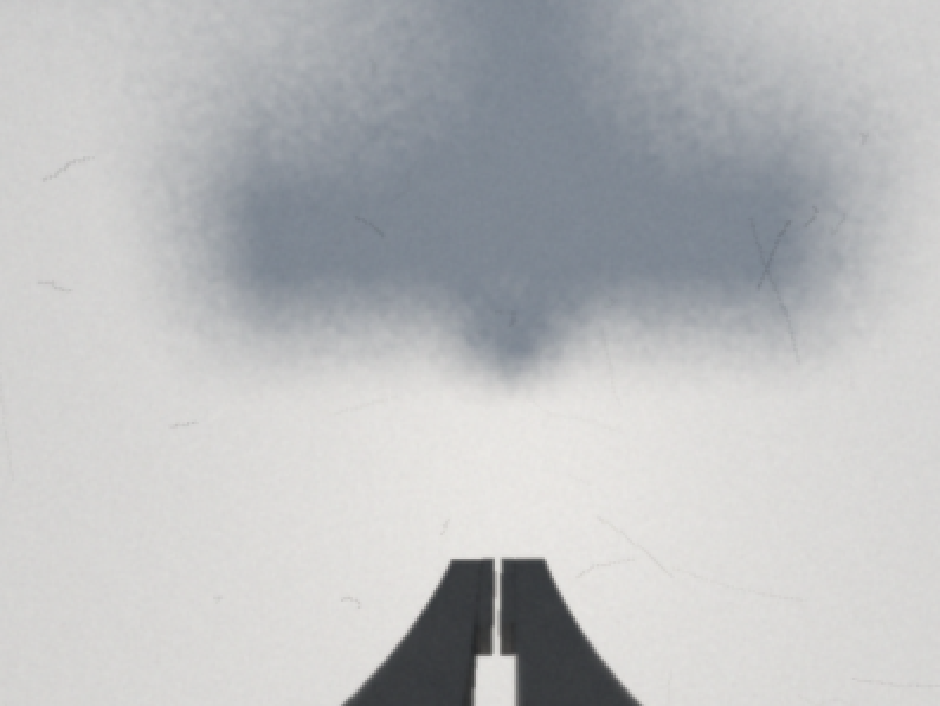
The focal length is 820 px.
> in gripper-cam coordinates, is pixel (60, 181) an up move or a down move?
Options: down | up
up
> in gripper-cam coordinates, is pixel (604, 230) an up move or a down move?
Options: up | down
up
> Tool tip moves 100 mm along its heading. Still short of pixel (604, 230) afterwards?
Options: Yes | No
No
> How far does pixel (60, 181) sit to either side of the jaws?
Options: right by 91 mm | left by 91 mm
left by 91 mm
